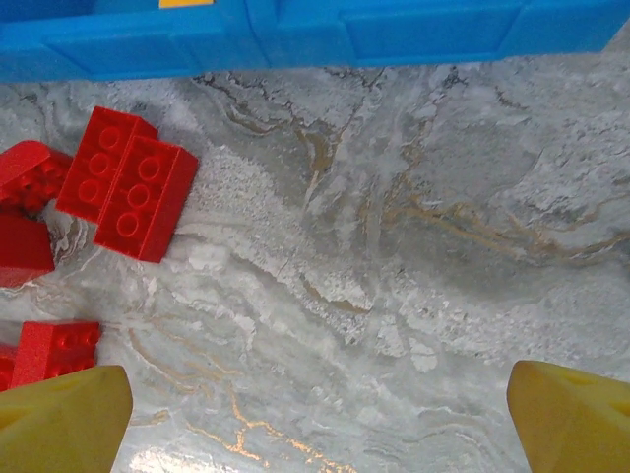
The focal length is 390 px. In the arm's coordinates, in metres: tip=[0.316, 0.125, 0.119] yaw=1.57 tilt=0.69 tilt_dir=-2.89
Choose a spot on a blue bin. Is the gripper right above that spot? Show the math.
Blue bin: pixel (53, 39)
Going straight down, the gripper lands at: (362, 351)
Error right in the picture ≈ -0.143 m
Error up in the picture ≈ 0.156 m
Picture right, in the arm's axes = (cos(yaw), sin(yaw)) = (cos(1.57), sin(1.57)) = (0.001, 1.000)
Picture up, in the arm's axes = (-sin(yaw), cos(yaw)) = (-1.000, 0.001)
Move = error right × picture right + error up × picture up = -0.143 × (0.001, 1.000) + 0.156 × (-1.000, 0.001) = (-0.156, -0.143) m
Target = tip + move = (0.316, 0.125) + (-0.156, -0.143) = (0.160, -0.018) m
Distance to move = √((-0.156)² + (-0.143)²) = 0.212 m
Lined up (within 0.02 m)? 0.212 ≥ 0.02, so no
